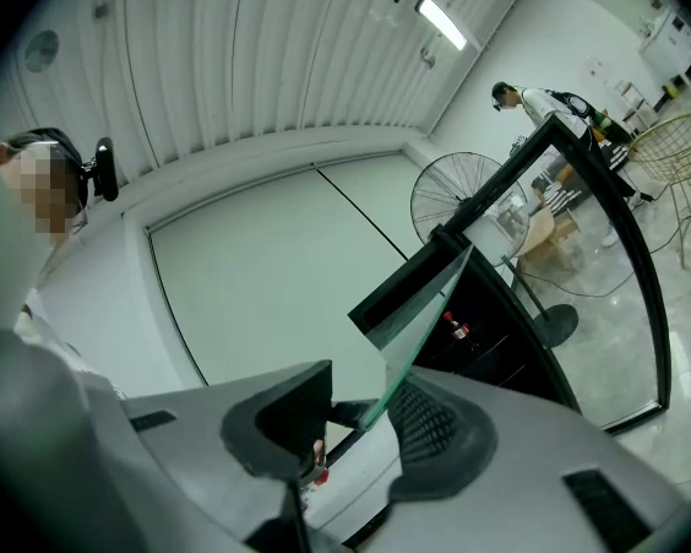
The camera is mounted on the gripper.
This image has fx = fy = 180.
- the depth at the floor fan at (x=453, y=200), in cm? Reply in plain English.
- The floor fan at (x=453, y=200) sits 94.0 cm from the camera.
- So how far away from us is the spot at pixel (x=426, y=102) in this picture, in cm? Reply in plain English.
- From the lens, the spot at pixel (x=426, y=102) is about 216.2 cm away.
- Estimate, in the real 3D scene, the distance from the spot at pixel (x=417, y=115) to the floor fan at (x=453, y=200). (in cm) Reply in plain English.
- The 3D distance between the spot at pixel (x=417, y=115) and the floor fan at (x=453, y=200) comes to 277.6 cm.
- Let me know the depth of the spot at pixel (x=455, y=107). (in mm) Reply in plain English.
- The spot at pixel (x=455, y=107) has a depth from the camera of 2146 mm.
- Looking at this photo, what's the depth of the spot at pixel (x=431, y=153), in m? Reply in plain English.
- The distance from the camera to the spot at pixel (x=431, y=153) is 2.431 m.
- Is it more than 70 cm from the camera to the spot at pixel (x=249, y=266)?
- yes
